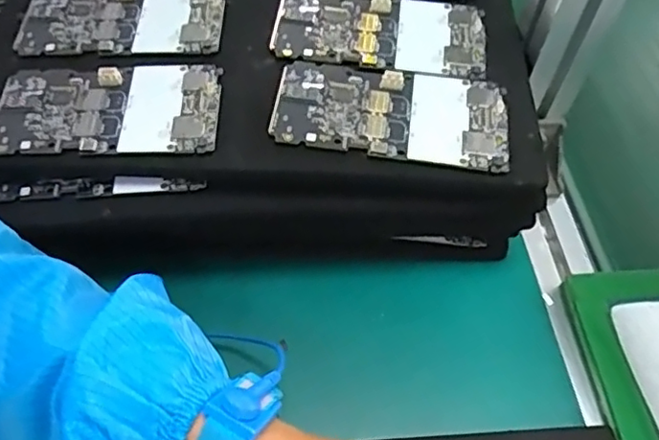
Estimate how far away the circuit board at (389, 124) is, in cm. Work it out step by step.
Endpoints: (275, 98), (508, 130)
Physical size ≈ 13.4 cm
Apparent size = √((508 - 275)² + (130 - 98)²) = 235 px
Focal length ≈ 610 px
Distance from the camera = focal length · physical size / apparent size = 610 · 13.4 / 235 = 34.8 cm
